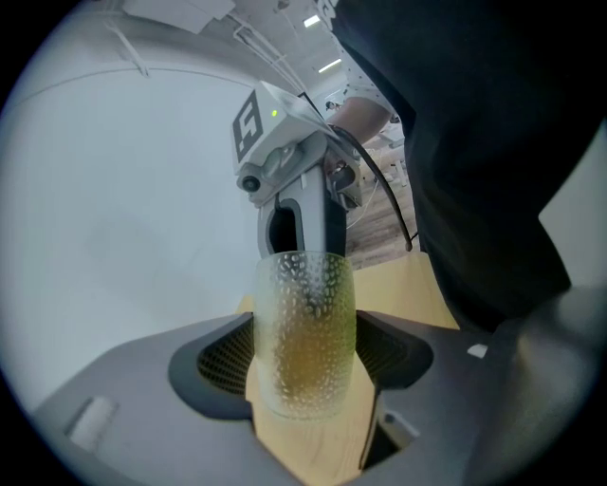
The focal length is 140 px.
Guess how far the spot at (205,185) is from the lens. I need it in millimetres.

542 mm

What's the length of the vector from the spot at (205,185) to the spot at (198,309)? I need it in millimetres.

511 mm

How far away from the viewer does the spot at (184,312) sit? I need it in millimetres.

350 mm

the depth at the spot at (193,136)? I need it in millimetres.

522 mm

